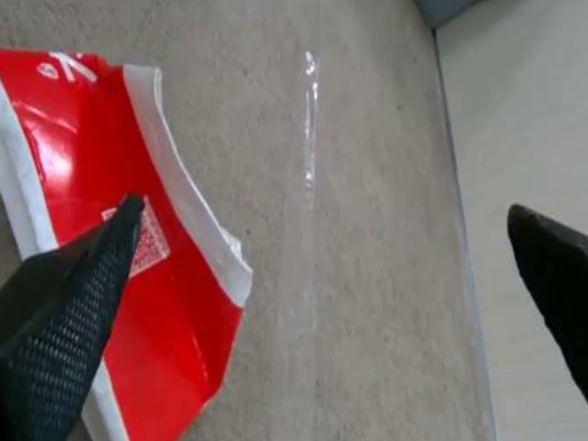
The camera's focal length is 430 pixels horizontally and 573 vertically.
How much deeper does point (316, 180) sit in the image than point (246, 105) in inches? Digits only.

2.5

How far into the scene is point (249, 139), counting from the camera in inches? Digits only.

14.3

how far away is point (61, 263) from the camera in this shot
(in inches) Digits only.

3.5

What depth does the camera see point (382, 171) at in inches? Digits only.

22.3

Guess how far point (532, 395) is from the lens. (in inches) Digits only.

22.5

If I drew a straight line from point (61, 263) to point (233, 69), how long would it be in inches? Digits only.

11.6

